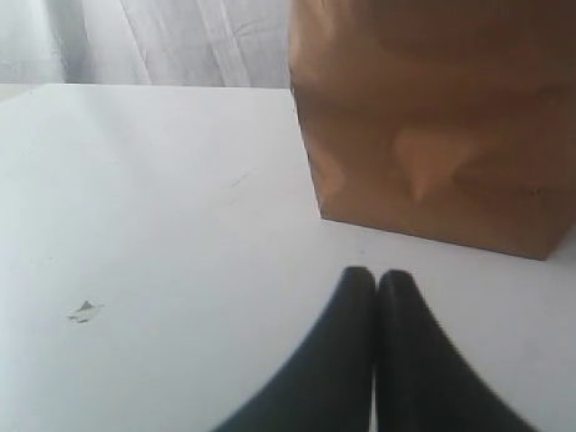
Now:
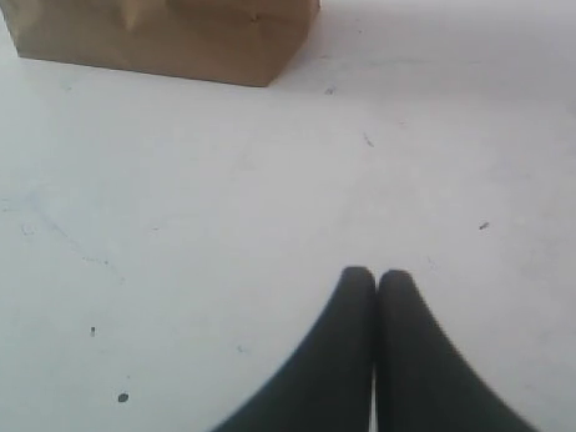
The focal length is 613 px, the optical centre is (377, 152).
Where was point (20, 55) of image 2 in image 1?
[323, 217]
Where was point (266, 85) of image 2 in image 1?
[544, 258]
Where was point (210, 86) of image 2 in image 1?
[487, 255]
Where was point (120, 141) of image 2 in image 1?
hidden
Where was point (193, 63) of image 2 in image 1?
[472, 232]
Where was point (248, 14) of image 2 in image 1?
[529, 188]
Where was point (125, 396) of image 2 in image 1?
out of view
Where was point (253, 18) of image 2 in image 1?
[534, 192]
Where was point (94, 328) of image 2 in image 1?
out of view
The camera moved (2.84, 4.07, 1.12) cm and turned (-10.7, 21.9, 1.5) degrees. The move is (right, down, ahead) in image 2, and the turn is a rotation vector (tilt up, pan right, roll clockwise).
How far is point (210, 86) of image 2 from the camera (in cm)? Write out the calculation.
Match in image 1: (487, 255)
Lens distortion: small
Corrected for the turn = (487, 255) rotated by (10.7, -21.9, -1.5) degrees = (250, 139)
Disparity in y = 139 - 86 = 53 px
Pixels from centre = 139 - 152 = -13 px
Depth = (focal length * move down - pixels from centre * move ahead) / disparity = (613 * 4.07 - (-13) * 1.12) / 53 = (2494.91 - (-14.56)) / 53 = 2509.47 / 53 = 47.3 cm
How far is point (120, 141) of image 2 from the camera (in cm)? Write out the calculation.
Match in image 1: hidden, so can't triangulate
Estimated depth ~ 42.1 cm
